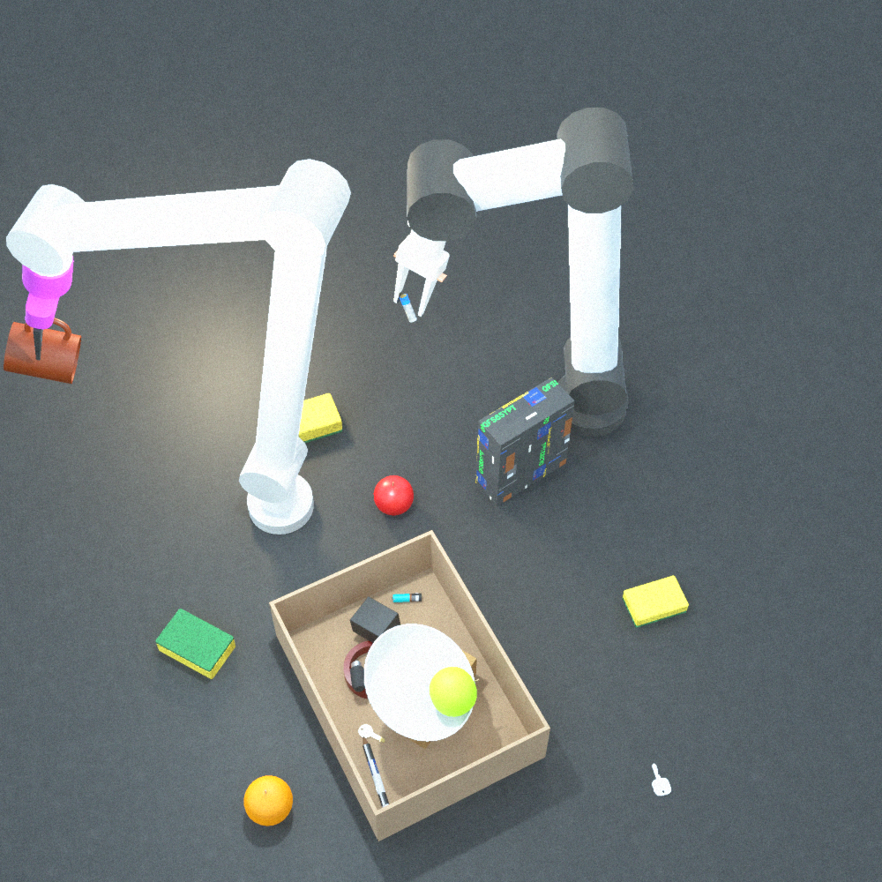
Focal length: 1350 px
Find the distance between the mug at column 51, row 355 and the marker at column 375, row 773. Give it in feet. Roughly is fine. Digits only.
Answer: 3
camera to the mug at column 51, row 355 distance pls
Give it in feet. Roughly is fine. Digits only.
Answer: 7
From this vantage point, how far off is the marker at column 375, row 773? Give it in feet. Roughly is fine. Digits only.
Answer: 7
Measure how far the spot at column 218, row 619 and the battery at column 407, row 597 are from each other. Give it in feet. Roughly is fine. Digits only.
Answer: 1
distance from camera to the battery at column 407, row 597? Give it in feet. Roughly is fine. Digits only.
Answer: 8
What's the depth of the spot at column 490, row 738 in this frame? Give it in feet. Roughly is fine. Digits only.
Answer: 7
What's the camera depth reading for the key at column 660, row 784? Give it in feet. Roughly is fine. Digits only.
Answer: 7
